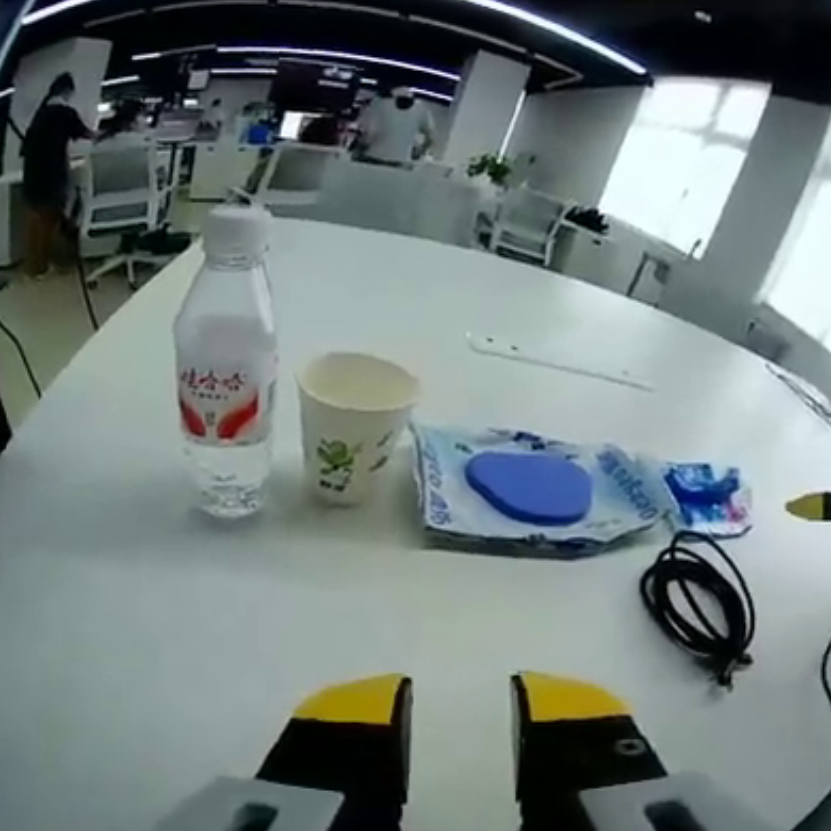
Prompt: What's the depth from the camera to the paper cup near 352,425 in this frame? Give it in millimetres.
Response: Roughly 240 millimetres.

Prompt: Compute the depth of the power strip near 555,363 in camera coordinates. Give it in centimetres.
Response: Roughly 57.6 centimetres.

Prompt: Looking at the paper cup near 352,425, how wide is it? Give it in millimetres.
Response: Roughly 59 millimetres.

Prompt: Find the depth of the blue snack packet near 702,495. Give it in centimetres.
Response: Roughly 39.9 centimetres.

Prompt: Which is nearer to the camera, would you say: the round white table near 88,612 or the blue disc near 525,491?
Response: The round white table.

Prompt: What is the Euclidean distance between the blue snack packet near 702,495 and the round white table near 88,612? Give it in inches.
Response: Roughly 19.5 inches.

